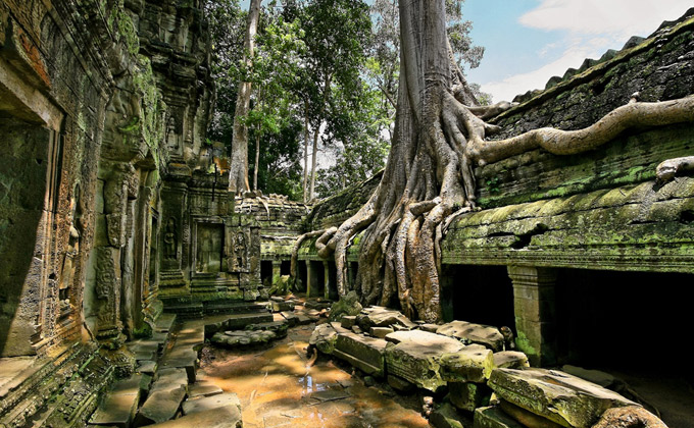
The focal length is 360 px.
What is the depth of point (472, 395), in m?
3.113
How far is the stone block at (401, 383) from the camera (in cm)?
379.1
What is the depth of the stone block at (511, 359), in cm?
333.6
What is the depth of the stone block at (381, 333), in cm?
472.7
